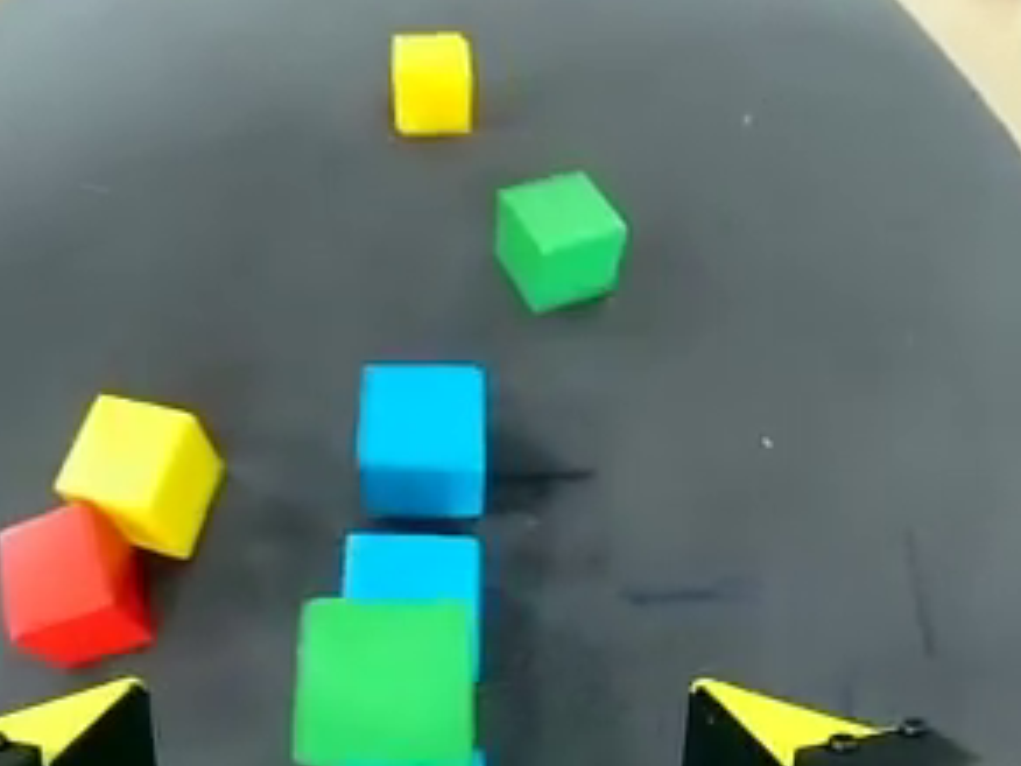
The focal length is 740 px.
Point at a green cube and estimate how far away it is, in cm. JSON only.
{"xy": [557, 232], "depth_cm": 21.8}
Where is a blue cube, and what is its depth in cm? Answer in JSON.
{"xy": [417, 442], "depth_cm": 18.1}
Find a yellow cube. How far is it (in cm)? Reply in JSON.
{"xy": [148, 466], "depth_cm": 17.7}
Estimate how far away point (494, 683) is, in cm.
17.9
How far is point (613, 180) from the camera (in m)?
0.274
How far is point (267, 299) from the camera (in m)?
0.245
